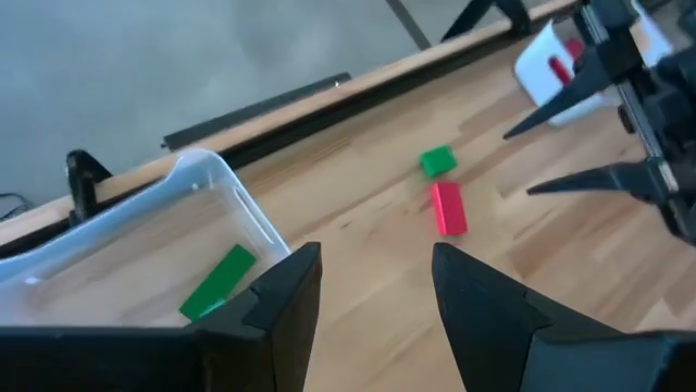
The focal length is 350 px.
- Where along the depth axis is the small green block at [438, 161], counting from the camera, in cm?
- Approx. 41.8 cm
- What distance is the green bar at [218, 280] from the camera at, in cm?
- Approx. 32.6 cm
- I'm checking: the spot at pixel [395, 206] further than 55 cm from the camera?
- No
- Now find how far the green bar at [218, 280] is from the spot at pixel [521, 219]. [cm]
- Approx. 36.8 cm
